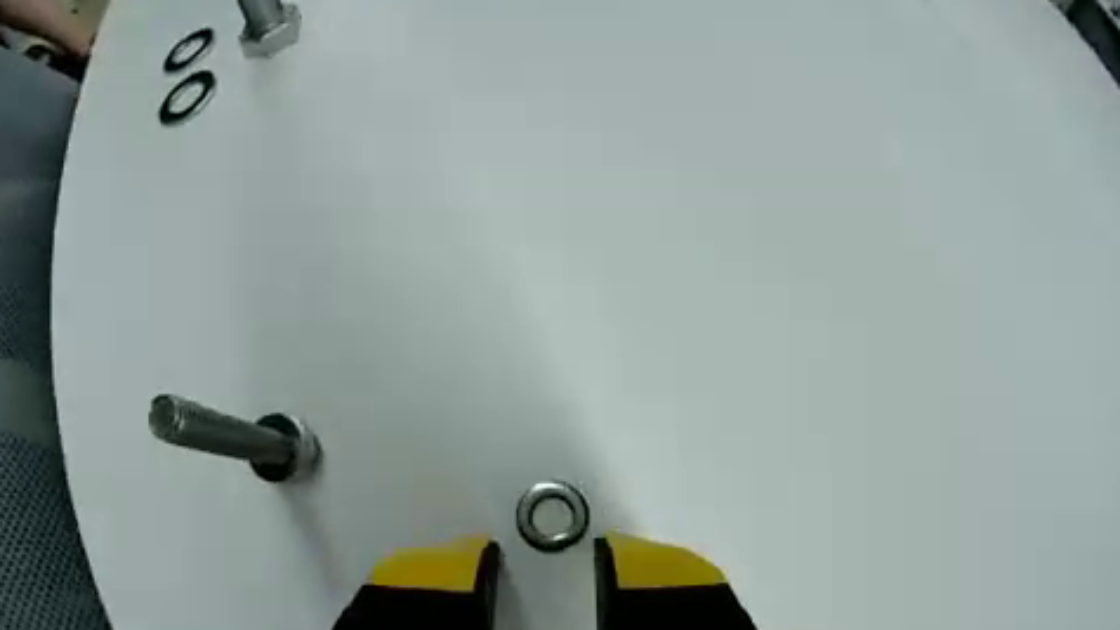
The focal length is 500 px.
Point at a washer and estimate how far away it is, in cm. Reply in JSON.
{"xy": [548, 491], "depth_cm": 13.4}
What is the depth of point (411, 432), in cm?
14.0
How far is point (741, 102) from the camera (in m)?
0.183
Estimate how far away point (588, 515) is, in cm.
13.2
